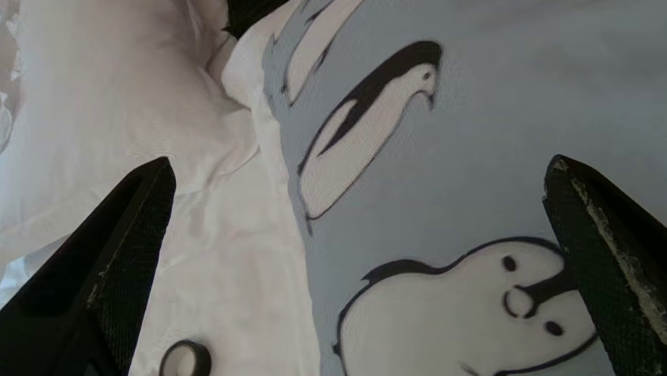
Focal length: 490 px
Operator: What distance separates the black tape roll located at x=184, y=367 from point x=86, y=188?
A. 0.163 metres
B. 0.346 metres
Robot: B
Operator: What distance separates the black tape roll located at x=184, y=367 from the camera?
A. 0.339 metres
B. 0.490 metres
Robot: B
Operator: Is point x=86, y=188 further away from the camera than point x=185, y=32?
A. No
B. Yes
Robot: A
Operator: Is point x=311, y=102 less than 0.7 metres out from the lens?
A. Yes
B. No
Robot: A
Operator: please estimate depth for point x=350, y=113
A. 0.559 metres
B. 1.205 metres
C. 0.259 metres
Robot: C
